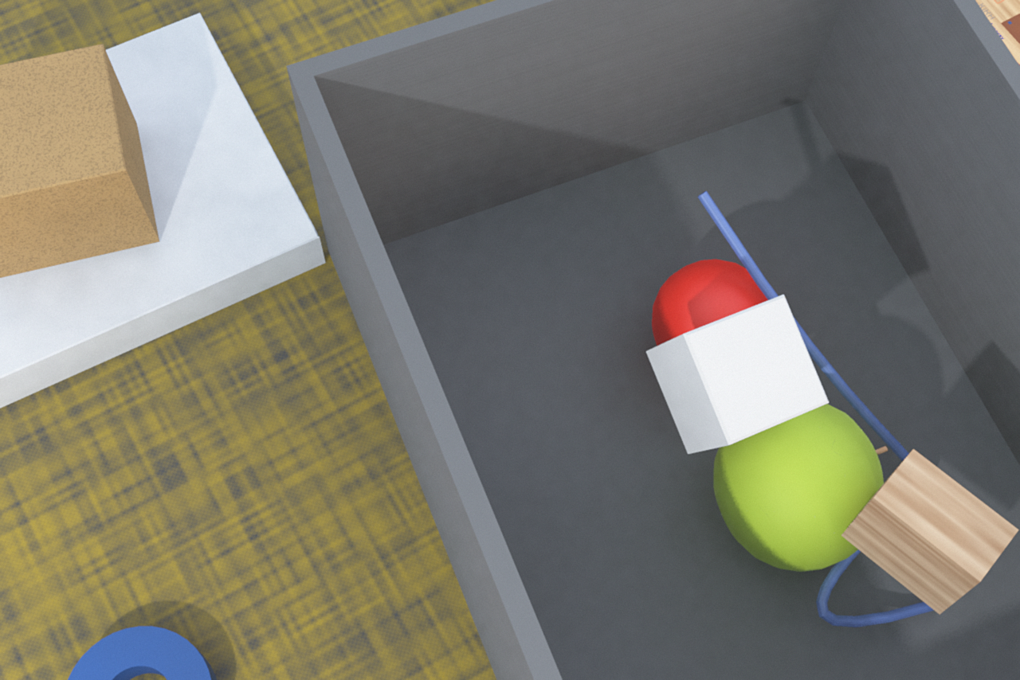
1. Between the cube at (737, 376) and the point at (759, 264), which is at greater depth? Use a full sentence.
Of the cube at (737, 376) and the point at (759, 264), the more distant from the viewpoint is the point at (759, 264).
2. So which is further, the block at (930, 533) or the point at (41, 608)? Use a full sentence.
In this photo, of the block at (930, 533) and the point at (41, 608), the more distant one is the point at (41, 608).
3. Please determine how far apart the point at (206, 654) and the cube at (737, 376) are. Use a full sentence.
The point at (206, 654) and the cube at (737, 376) are 290 mm apart.
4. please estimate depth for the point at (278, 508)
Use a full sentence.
The distance between the lens and the point at (278, 508) is 669 mm.
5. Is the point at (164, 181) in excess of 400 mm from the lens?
yes
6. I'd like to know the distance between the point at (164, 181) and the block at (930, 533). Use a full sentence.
A straight line from the point at (164, 181) to the block at (930, 533) would be 428 mm long.
